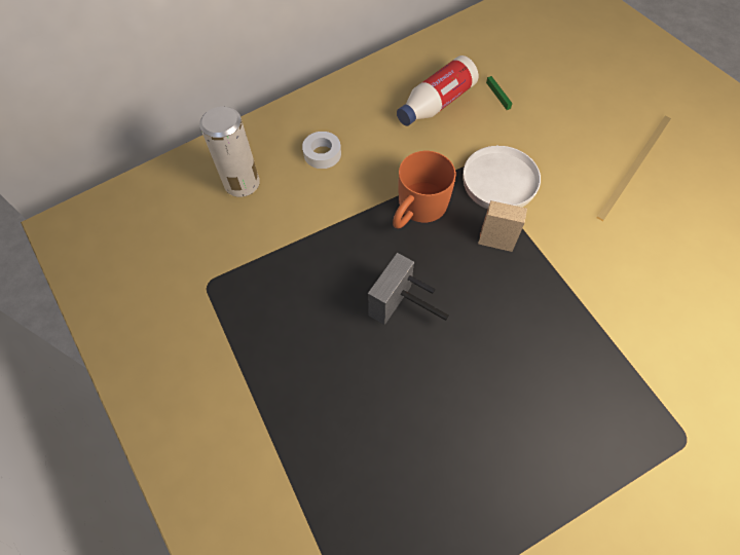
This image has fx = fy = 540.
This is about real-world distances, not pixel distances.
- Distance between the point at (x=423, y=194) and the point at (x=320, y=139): 21 cm
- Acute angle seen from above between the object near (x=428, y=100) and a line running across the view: 44 deg
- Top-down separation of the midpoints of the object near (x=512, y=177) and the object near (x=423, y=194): 12 cm
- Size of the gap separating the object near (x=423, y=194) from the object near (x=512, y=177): 3 cm
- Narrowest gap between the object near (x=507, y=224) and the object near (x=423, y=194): 6 cm
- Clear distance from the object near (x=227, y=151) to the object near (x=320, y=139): 8 cm
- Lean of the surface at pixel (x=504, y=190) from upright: 90 deg
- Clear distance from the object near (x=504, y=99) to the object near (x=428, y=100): 3 cm
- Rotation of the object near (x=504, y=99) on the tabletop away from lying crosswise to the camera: 67 deg
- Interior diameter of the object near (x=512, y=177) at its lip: 11 cm
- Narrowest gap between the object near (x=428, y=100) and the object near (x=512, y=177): 9 cm
